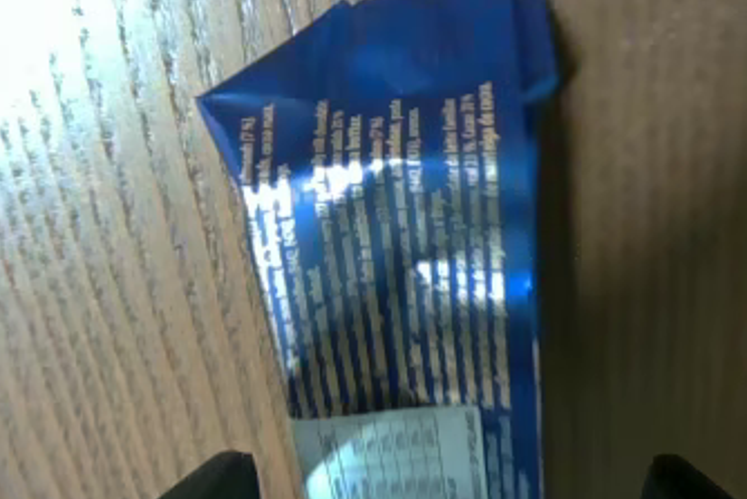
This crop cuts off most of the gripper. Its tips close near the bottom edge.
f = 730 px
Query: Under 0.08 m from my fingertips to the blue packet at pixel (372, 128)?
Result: Yes
